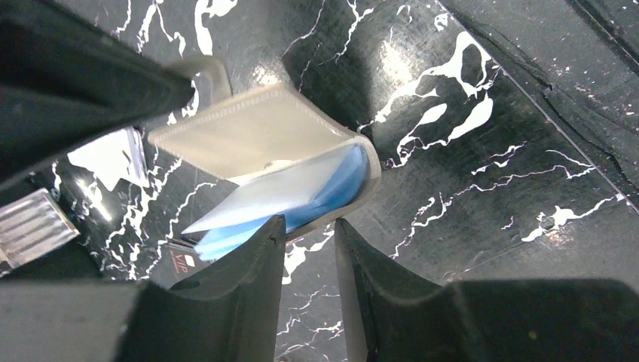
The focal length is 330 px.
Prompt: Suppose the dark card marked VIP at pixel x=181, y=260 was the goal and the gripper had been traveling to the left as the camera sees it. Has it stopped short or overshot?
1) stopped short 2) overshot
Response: 1

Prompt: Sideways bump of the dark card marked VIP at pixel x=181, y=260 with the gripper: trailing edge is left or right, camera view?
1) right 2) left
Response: 1

